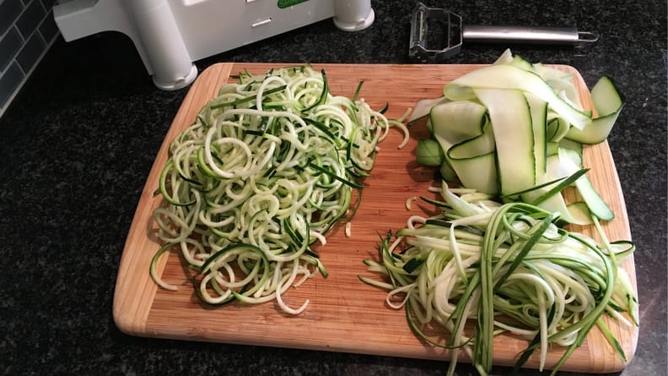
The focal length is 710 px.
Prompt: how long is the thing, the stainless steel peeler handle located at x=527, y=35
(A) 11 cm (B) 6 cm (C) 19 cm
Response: A

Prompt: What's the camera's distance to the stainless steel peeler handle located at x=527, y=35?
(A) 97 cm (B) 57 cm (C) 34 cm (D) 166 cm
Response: B

